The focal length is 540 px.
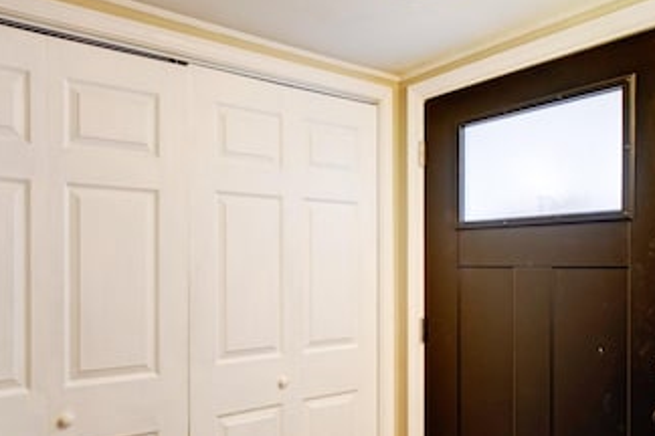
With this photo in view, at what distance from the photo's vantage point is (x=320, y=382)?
2.13 metres

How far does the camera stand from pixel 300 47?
2.15m

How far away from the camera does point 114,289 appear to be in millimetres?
1588

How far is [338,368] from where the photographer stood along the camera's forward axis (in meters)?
2.19

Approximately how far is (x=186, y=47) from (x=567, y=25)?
1.27 meters

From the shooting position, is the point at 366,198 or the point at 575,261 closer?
the point at 575,261

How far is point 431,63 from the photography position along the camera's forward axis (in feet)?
7.88

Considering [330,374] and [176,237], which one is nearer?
[176,237]

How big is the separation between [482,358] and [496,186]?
0.65 metres

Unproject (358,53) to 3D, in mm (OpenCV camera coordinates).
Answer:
(99, -629, 2243)

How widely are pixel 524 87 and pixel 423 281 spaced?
82 cm

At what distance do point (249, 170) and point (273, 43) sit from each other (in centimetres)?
49

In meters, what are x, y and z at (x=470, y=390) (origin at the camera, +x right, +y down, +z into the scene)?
(0.54, 0.69, 2.13)

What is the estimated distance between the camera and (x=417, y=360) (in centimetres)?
232

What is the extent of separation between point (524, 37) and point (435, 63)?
1.20ft

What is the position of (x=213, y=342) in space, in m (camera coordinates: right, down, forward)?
(-0.41, 0.44, 1.81)

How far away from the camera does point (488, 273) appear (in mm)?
2124

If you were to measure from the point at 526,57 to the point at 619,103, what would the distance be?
1.21 feet

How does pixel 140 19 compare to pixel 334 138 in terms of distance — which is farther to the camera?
pixel 334 138

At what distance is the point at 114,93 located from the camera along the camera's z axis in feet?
5.43

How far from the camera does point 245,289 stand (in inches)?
75.9
